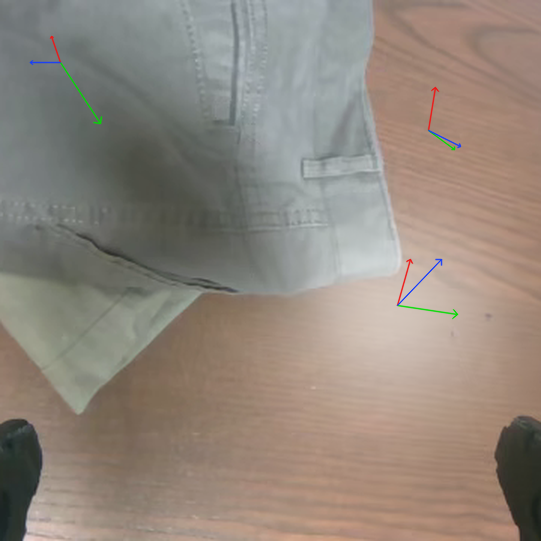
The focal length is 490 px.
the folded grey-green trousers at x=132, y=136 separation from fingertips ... 6 inches
